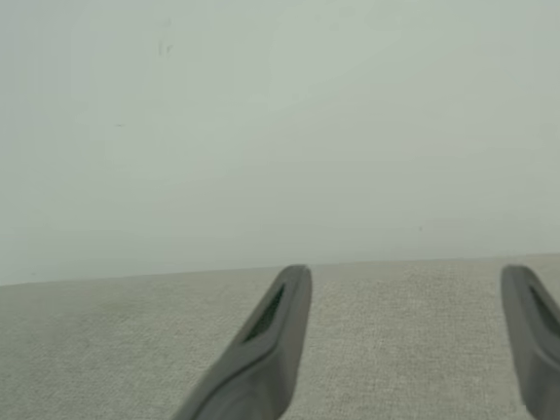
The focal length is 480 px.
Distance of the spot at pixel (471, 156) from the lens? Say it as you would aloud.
sixty centimetres
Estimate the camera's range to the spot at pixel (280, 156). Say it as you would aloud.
sixty-nine centimetres
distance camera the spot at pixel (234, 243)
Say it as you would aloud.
seventy-seven centimetres
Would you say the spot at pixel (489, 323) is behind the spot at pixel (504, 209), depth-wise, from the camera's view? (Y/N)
N
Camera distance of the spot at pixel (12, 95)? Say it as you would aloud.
eighty-one centimetres
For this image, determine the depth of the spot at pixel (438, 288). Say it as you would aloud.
forty-one centimetres
